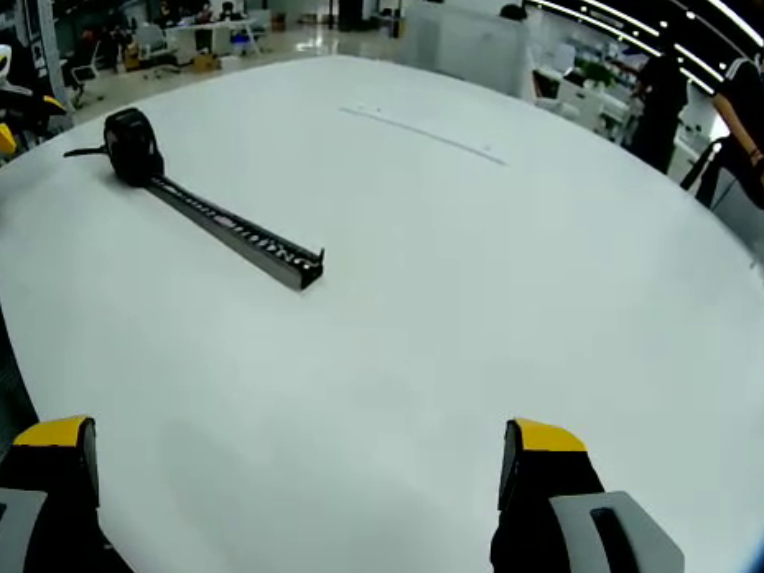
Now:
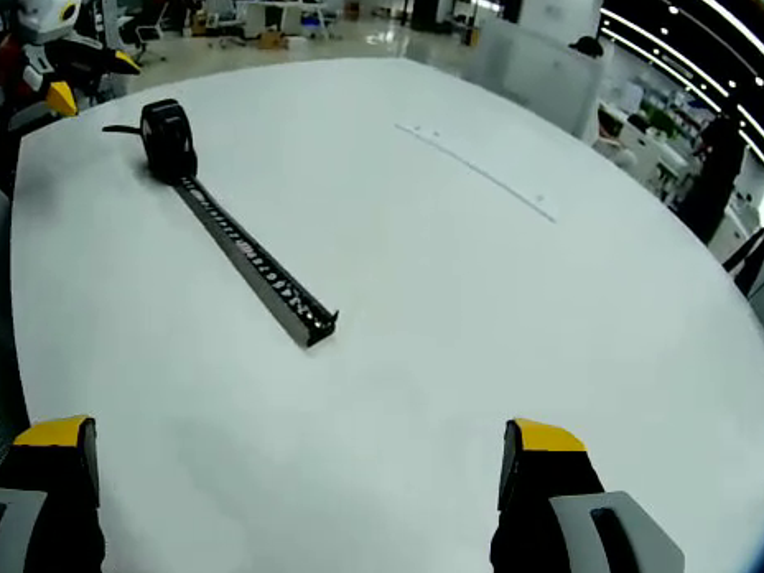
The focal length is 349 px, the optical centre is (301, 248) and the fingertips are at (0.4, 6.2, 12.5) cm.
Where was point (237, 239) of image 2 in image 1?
[215, 216]
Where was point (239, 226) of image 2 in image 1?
[214, 205]
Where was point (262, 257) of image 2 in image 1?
[242, 225]
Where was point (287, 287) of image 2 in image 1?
[271, 243]
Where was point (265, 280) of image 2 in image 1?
[249, 242]
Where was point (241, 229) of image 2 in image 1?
[216, 207]
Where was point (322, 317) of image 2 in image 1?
[310, 259]
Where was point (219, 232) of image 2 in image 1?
[197, 215]
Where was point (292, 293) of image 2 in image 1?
[276, 247]
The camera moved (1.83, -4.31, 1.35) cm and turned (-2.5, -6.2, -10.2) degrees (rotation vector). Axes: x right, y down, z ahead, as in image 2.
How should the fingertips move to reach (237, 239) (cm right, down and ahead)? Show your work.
Match in image 1: (215, 216)
Lens distortion: small
Without the rotation = (215, 216) rotated by (2.5, 6.2, 10.2) degrees = (262, 190)
Disparity in y = 190 - 239 = -49 px
Pixels from centre = 190 - 248 = -58 px
Depth = (focal length × move down - pixels from centre × move ahead) / disparity = (349 × (-4.31) - (-58) × 1.35) / (-49) = (-1504.19 - (-78.3)) / (-49) = -1425.89 / (-49) = 29.1 cm
Right of the camera = (x - centre x) × depth / focal length = (237 - 301) × 29.1 / 349 = -5.3 cm
Down from the camera = (y - centre y) × depth / focal length = (239 - 248) × 29.1 / 349 = -0.8 cm
Offset = (right, down, depth) - fingertips = (-5.3, -0.8, 29.1) - (0.4, 6.2, 12.5) = (-5.7, -7.0, 16.6) cm
Is that point where the fingertips would close? no
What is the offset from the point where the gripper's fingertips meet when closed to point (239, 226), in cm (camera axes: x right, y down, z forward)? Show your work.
Match in image 1: (214, 205)
Lens distortion: small
Without the rotation = (214, 205) rotated by (2.5, 6.2, 10.2) degrees = (263, 179)
Disparity in y = 179 - 226 = -47 px
Pixels from centre = 179 - 248 = -69 px
Depth = (focal length × move down - pixels from centre × move ahead) / disparity = (349 × (-4.31) - (-69) × 1.35) / (-47) = (-1504.19 - (-93.15)) / (-47) = -1411.04 / (-47) = 30.0 cm
Right of the camera = (x - centre x) × depth / focal length = (239 - 301) × 30.0 / 349 = -5.3 cm
Down from the camera = (y - centre y) × depth / focal length = (226 - 248) × 30.0 / 349 = -1.9 cm
Offset = (right, down, depth) - fingertips = (-5.3, -1.9, 30.0) - (0.4, 6.2, 12.5) = (-5.7, -8.1, 17.5) cm
Is that point where the fingertips would close? no
